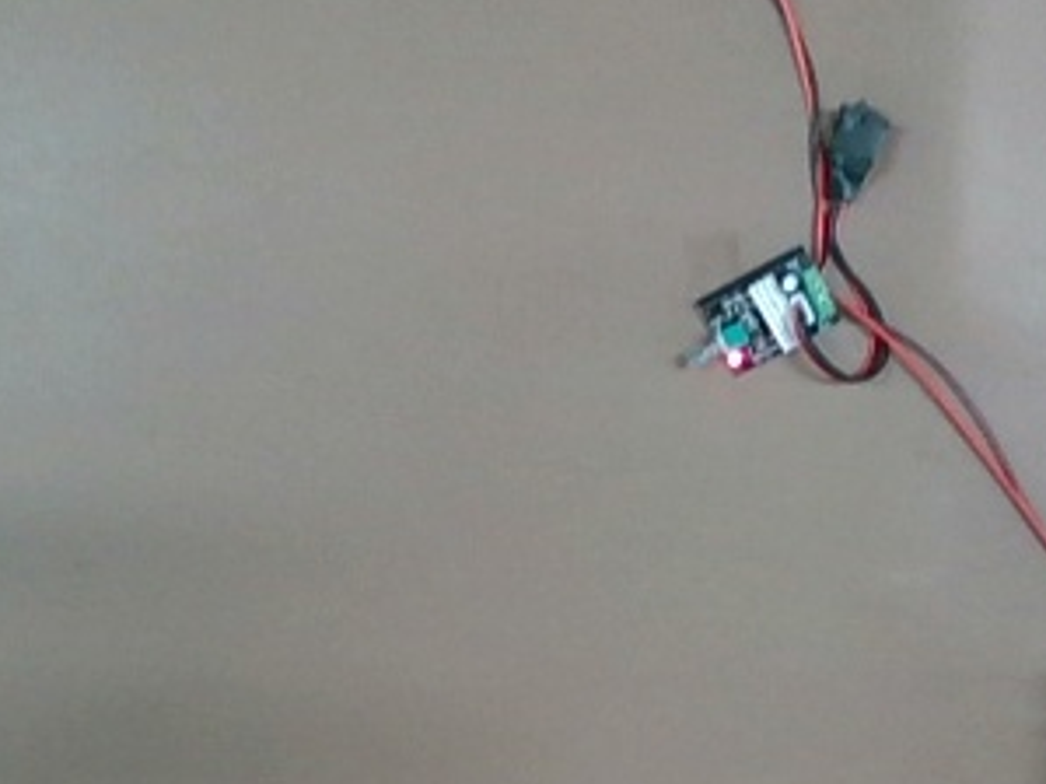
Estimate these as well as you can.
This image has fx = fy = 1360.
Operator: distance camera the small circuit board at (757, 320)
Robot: about 55.2 centimeters
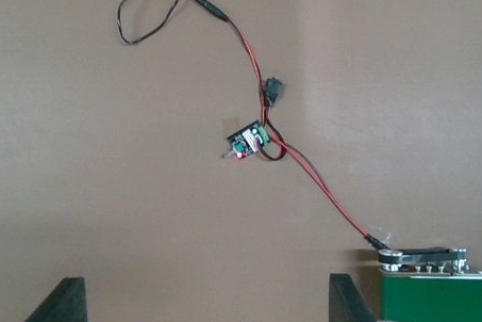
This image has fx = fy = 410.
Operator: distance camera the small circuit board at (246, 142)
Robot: about 55.6 centimeters
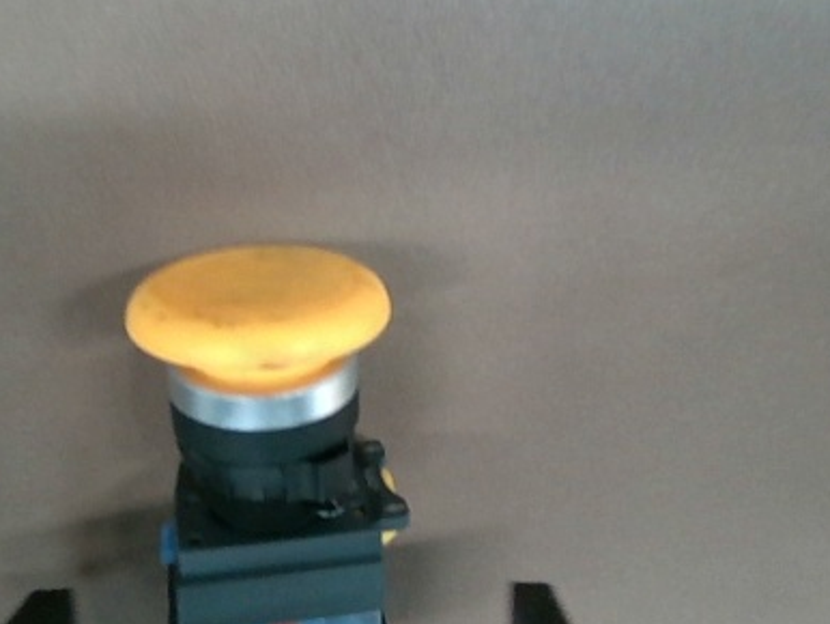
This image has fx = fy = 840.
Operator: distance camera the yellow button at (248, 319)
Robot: about 11.5 centimeters
